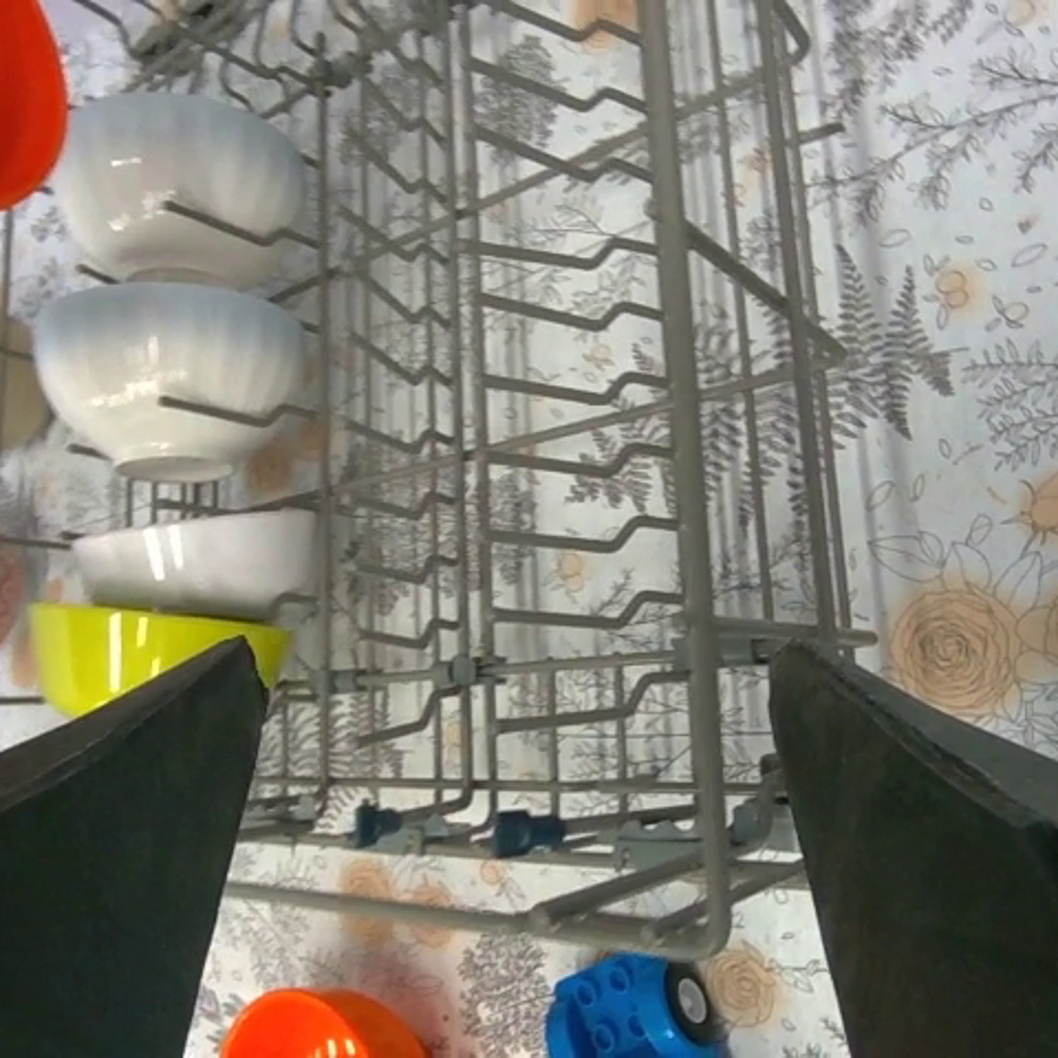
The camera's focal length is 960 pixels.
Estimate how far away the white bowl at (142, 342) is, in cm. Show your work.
Real size ≈ 10.8 cm
Edge pixels: (42, 382), (300, 382)
Size in the image = 300 - 42 = 258 px
Depth = focal length × real size / size in the image = 960 × 10.8 / 258 = 40.2 cm
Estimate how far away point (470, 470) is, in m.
0.444
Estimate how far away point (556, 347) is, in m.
0.421
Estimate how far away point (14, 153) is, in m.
0.259
